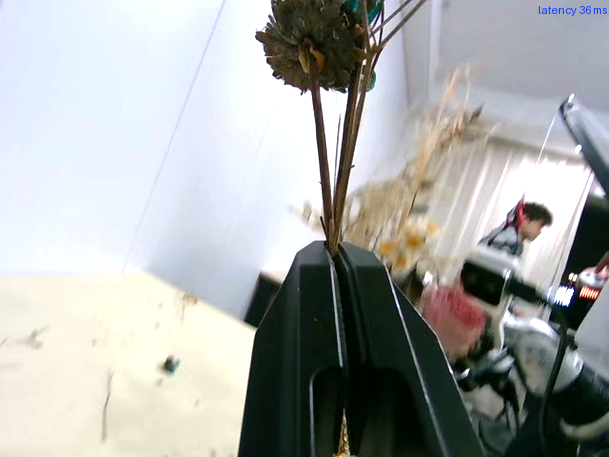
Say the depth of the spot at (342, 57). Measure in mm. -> 105 millimeters
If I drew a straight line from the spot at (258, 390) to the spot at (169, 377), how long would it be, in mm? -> 473 millimeters
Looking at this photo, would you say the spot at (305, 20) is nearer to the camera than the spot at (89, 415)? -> Yes
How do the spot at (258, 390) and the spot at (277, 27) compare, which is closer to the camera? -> The spot at (258, 390)
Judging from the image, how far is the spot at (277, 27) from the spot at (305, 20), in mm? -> 9 millimeters
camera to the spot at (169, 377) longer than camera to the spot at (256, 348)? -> Yes
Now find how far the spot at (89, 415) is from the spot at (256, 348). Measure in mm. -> 389 millimeters
